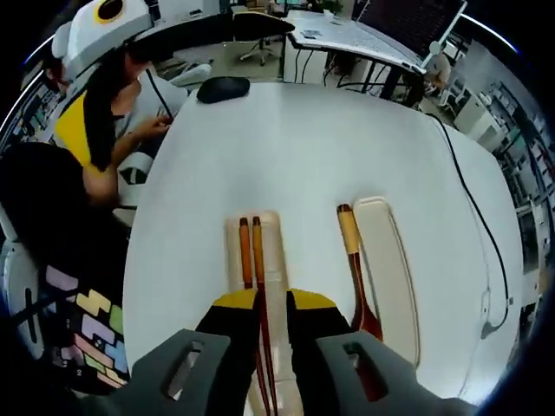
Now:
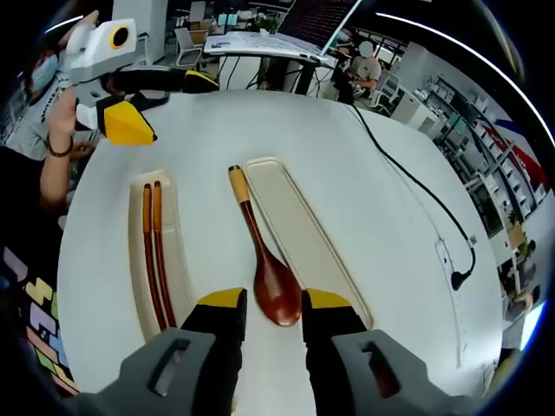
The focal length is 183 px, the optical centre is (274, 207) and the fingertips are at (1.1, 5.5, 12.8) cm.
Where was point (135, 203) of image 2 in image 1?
[232, 242]
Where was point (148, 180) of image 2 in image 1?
[246, 215]
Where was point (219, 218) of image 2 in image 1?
[327, 269]
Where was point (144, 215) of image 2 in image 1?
[243, 258]
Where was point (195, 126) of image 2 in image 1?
[290, 140]
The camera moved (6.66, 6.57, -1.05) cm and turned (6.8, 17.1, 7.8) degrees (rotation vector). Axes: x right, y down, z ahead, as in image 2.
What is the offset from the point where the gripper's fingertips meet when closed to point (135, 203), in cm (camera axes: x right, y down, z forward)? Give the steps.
Same point in image 1: (232, 242)
Lens distortion: significant, but it mostly cancels in the depth
With the camera's turn undone = (232, 242) rotated by (-6.8, -17.1, -7.8) degrees = (174, 282)
Parallax in y = 282 - 203 = 79 px
Pixels from centre = 282 - 207 = 75 px
Depth = (focal length × move down - pixels from centre × move ahead) / parallax = (183 × 6.57 - 75 × (-1.05)) / 79 = (1202.31 - (-78.75)) / 79 = 1281.06 / 79 = 16.2 cm
Right of the camera ≈ -15.6 cm
Down from the camera ≈ -0.5 cm
From the fingertips = (right, down, depth) - fingertips = (-15.6, -0.5, 16.2) - (1.1, 5.5, 12.8) = (-16.7, -6.0, 3.4) cm
If I closed now, would that point be between the fingertips? no
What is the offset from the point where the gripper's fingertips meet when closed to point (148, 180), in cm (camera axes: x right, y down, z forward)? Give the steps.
Same point in image 1: (246, 215)
Lens distortion: too large to triangulate
Estimated depth ≈ 18.1 cm
Right of the camera ≈ -15.2 cm
Down from the camera ≈ -3.3 cm
From the fingertips = (right, down, depth) - fingertips = (-15.2, -3.3, 18.1) - (1.1, 5.5, 12.8) = (-16.3, -8.8, 5.3) cm
If I closed now, would that point be between the fingertips? no
